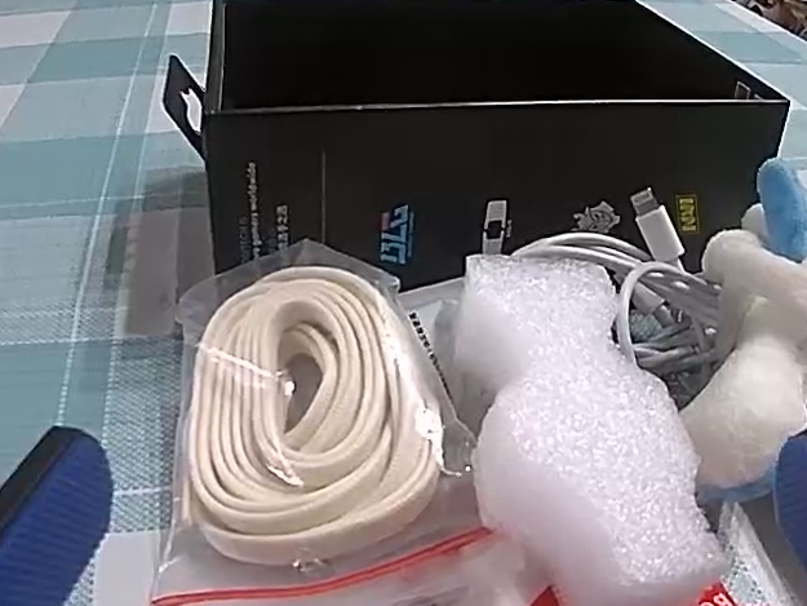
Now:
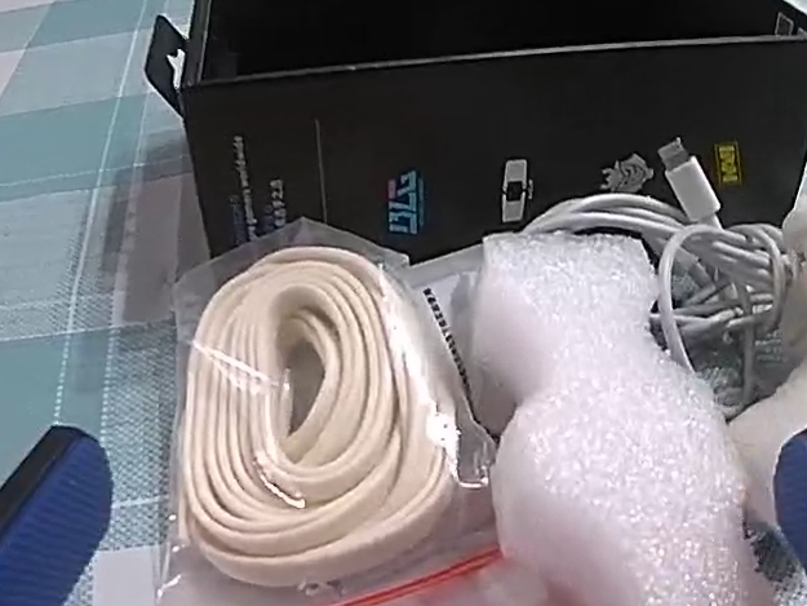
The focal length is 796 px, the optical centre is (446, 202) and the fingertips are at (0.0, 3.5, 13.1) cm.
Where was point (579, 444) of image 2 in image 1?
[552, 423]
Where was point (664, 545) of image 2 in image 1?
[627, 506]
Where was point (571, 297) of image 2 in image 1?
[544, 308]
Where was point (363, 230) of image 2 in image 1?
[359, 253]
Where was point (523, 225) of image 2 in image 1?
[502, 255]
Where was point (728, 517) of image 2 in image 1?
[683, 487]
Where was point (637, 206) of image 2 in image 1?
[605, 244]
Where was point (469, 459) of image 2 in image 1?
[453, 451]
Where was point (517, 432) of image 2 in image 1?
[497, 411]
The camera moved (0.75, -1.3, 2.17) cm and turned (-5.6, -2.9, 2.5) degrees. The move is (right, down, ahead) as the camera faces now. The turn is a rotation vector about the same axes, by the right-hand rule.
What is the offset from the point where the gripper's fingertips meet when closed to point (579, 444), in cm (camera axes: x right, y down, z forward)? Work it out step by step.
In image 1: (552, 423)
Lens distortion: small
With the camera's turn undone = (552, 423) rotated by (5.6, 2.9, -2.5) degrees = (598, 337)
Shift in y = 337 − 444 = -107 px
Pixels from centre = 337 − 202 = 135 px
Depth = (focal length × move down − pixels from centre × move ahead) ÷ shift = (796 × (-1.3) − 135 × 2.17) ÷ (-107) = (-1034.8 − 292.95) ÷ (-107) = -1327.75 ÷ (-107) = 12.4 cm
Right of the camera ≈ 2.1 cm
Down from the camera ≈ 3.9 cm
Offset = (right, down, depth) − fingertips = (2.1, 3.9, 12.4) − (0.0, 3.5, 13.1) = (2.1, 0.4, -0.7) cm
Is that point where the fingertips would close? maybe
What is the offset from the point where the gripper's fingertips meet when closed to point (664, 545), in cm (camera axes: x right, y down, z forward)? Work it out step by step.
In image 1: (627, 506)
Lens distortion: large, but it has little effect on this depth
With the camera's turn undone = (627, 506) rotated by (5.6, 2.9, -2.5) degrees = (675, 414)
Shift in y = 414 − 545 = -131 px
Pixels from centre = 414 − 202 = 212 px
Depth = (focal length × move down − pixels from centre × move ahead) ÷ shift = (796 × (-1.3) − 212 × 2.17) ÷ (-131) = (-1034.8 − 460.04) ÷ (-131) = -1494.84 ÷ (-131) = 11.4 cm
Right of the camera ≈ 3.4 cm
Down from the camera ≈ 5.4 cm
Offset = (right, down, depth) − fingertips = (3.4, 5.4, 11.4) − (0.0, 3.5, 13.1) = (3.4, 1.9, -1.7) cm
Is that point where the fingertips would close? maybe
